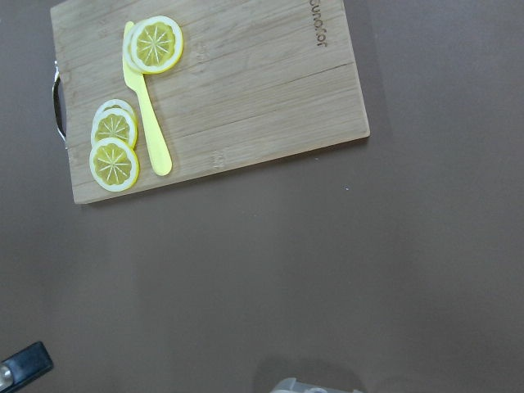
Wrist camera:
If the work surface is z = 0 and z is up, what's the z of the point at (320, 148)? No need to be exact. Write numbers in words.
Zero centimetres.
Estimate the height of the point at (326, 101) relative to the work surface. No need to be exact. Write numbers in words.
Two centimetres.
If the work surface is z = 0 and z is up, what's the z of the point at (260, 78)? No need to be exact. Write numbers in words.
Two centimetres.
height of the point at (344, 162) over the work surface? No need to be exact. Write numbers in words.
Zero centimetres.
